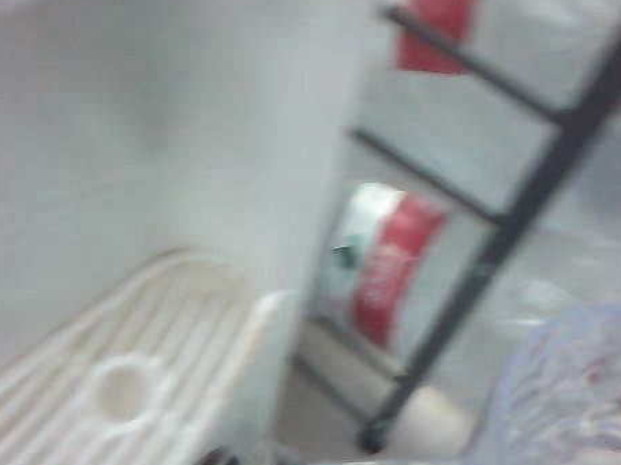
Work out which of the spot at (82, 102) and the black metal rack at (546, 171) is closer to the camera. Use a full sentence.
In the depth comparison of the spot at (82, 102) and the black metal rack at (546, 171), the closer one is the spot at (82, 102).
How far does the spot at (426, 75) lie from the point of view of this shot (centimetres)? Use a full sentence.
In this image, the depth of the spot at (426, 75) is roughly 41.2 cm.
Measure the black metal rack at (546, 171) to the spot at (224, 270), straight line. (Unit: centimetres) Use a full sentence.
In the real scene, the black metal rack at (546, 171) and the spot at (224, 270) are separated by 21.0 cm, point to point.
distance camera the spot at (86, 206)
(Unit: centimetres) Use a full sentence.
Seen from the camera, the spot at (86, 206) lies at a depth of 16.4 cm.
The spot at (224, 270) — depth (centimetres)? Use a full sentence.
The spot at (224, 270) is at a depth of 21.3 cm.
